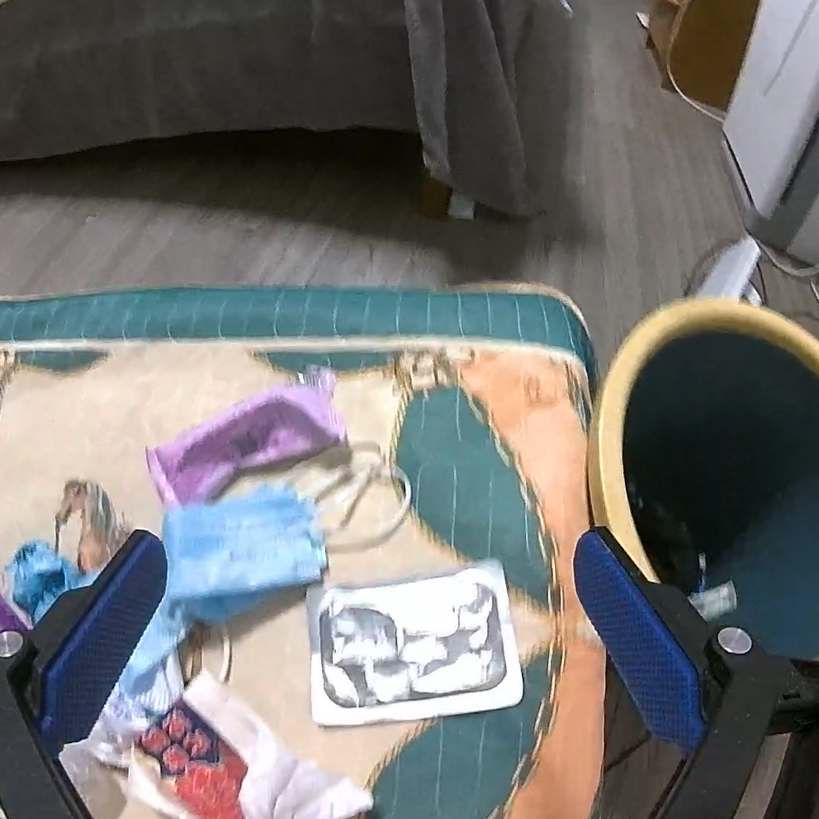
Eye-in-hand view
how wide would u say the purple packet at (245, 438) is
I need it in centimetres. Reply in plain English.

About 3.9 cm.

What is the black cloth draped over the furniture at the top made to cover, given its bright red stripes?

The cloth is plain grey, with no red stripes

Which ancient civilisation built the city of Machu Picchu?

The Inca built Machu Picchu in the 15th century.

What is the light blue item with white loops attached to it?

It looks like a disposable face mask.

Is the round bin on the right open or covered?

Open at the top

